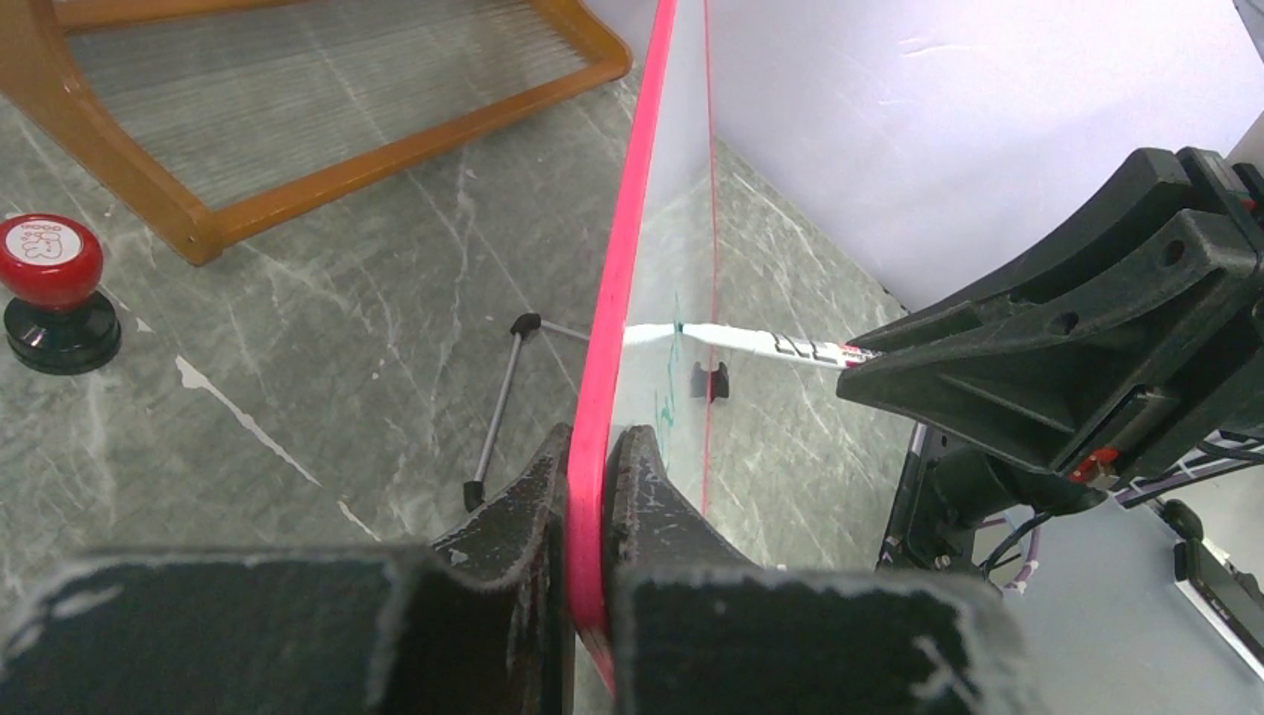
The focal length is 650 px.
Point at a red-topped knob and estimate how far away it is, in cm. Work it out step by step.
Pixel: (49, 249)
Edge pixels: (51, 215), (51, 310)
Apparent size = 310 − 215 = 95 px
True size ≈ 3.9 cm
Depth = focal length × true size / apparent size = 650 × 3.9 / 95 = 26.7 cm
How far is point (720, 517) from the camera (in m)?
0.45
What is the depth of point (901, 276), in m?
0.81
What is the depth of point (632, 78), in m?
0.72
